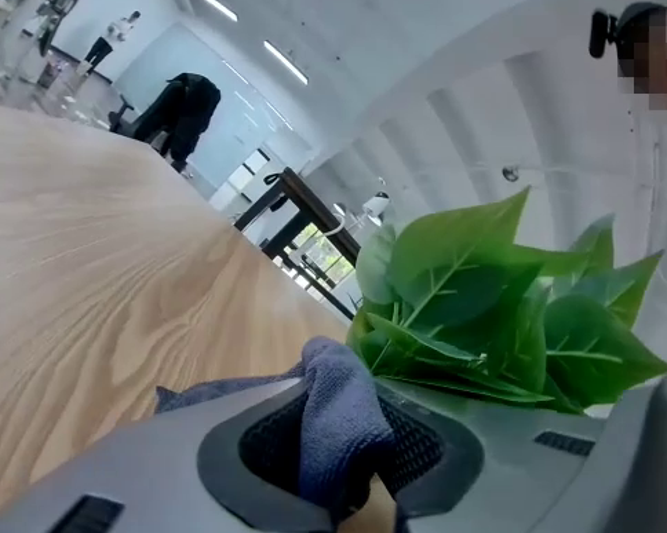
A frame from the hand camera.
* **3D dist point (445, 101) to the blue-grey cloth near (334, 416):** 149 in
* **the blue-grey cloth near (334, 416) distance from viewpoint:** 3 in
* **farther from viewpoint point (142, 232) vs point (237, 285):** Point (237, 285)
